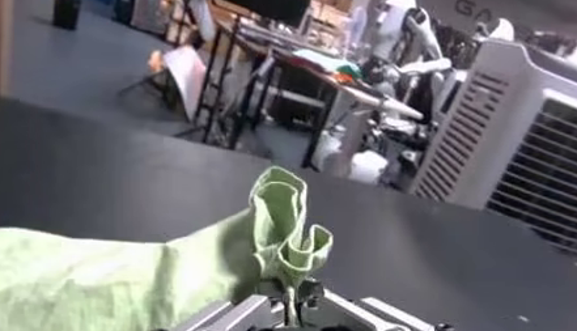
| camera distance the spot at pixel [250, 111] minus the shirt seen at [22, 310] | 3.57 meters. |
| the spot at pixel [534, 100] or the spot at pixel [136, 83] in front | The spot at pixel [534, 100]. |
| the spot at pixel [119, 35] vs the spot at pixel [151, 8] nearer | The spot at pixel [119, 35]. |
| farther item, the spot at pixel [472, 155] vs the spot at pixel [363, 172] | The spot at pixel [363, 172]. |
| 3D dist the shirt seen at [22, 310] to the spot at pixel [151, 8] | 6.28 meters. |
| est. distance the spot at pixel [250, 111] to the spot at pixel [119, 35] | 2.35 meters. |
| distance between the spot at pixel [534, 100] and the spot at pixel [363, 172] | 1.75 meters. |
